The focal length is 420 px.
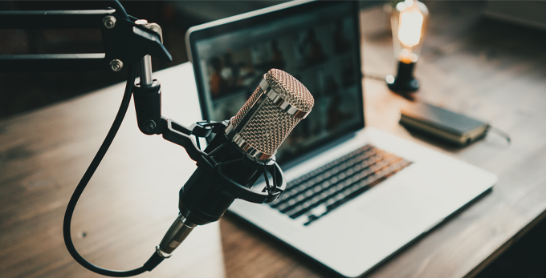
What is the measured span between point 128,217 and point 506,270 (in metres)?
1.20

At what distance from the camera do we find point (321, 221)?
2.29 ft

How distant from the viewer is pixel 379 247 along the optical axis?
646 mm

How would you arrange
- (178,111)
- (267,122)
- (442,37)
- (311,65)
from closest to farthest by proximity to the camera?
1. (267,122)
2. (311,65)
3. (178,111)
4. (442,37)

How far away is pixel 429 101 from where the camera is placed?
1.15 meters

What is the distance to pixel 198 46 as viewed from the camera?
0.73 meters

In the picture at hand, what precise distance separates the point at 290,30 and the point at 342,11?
156 millimetres

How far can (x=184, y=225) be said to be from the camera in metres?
0.43

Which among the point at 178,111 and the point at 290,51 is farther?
the point at 178,111

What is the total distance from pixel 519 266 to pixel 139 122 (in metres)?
1.37

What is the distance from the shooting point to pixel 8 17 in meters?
0.31

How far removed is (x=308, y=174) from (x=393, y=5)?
78cm

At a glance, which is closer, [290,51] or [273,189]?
[273,189]

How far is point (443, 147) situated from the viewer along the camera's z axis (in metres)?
0.95

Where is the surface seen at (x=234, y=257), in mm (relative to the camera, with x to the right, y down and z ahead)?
(-61, 185, 657)

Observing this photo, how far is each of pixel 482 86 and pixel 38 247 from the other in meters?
1.17

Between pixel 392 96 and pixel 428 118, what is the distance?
0.21 meters

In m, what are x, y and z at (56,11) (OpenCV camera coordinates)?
(-0.16, -0.10, 0.32)

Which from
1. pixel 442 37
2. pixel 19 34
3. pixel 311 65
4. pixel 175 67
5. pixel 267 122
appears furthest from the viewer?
pixel 19 34

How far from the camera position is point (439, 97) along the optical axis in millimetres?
1166

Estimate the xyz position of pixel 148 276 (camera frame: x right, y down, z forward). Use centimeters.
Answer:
(-18, 20, 62)

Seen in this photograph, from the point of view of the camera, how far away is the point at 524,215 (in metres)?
0.74
